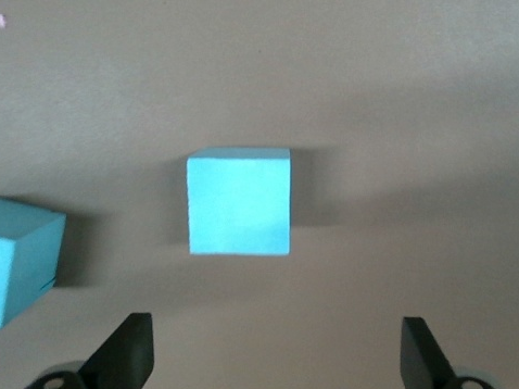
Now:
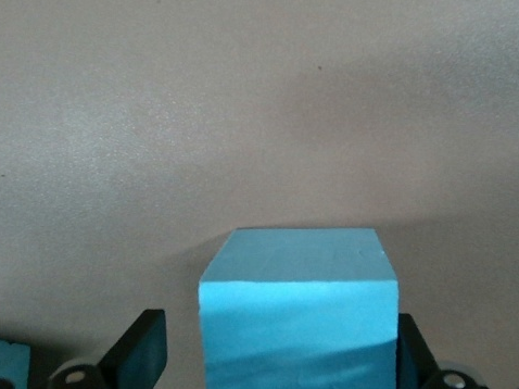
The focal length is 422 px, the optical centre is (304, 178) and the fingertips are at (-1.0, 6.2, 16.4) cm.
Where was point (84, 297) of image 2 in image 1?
[105, 182]
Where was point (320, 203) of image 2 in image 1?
[257, 133]
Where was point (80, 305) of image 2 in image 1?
[103, 188]
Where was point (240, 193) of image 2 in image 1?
[208, 124]
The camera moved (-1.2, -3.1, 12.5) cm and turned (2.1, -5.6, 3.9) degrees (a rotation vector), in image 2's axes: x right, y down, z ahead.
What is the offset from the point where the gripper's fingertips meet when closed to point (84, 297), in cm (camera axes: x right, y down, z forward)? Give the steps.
In image 1: (105, 182)
Lens distortion: small
Corrected for the turn = (105, 182) rotated by (-2.1, 5.6, -3.9) degrees = (154, 209)
Disparity in y = 209 - 297 = -88 px
Pixels from centre = 209 - 178 = 31 px
Depth = (focal length * move down - pixels from centre * move ahead) / disparity = (422 * (-3.1) - 31 * 12.5) / (-88) = (-1308.2 - 387.5) / (-88) = -1695.7 / (-88) = 19.3 cm
Right of the camera = (x - centre x) * depth / focal length = (84 - 304) * 19.3 / 422 = -10.1 cm
Down from the camera = (y - centre y) * depth / focal length = (297 - 178) * 19.3 / 422 = 5.4 cm
Offset = (right, down, depth) - fingertips = (-10.1, 5.4, 19.3) - (-1.0, 6.2, 16.4) = (-9.1, -0.8, 2.9) cm
Between the fingers? no
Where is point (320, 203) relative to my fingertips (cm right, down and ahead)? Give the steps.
In image 1: (257, 133)
Lens distortion: small
Corrected for the turn = (257, 133) rotated by (-2.1, 5.6, -3.9) degrees = (296, 151)
Disparity in y = 151 - 203 = -52 px
Pixels from centre = 151 - 178 = -27 px
Depth = (focal length * move down - pixels from centre * move ahead) / disparity = (422 * (-3.1) - (-27) * 12.5) / (-52) = (-1308.2 - (-337.5)) / (-52) = -970.7 / (-52) = 18.7 cm
Right of the camera = (x - centre x) * depth / focal length = (320 - 304) * 18.7 / 422 = 0.7 cm
Down from the camera = (y - centre y) * depth / focal length = (203 - 178) * 18.7 / 422 = 1.1 cm
Offset = (right, down, depth) - fingertips = (0.7, 1.1, 18.7) - (-1.0, 6.2, 16.4) = (1.7, -5.1, 2.3) cm
Between the fingers? no
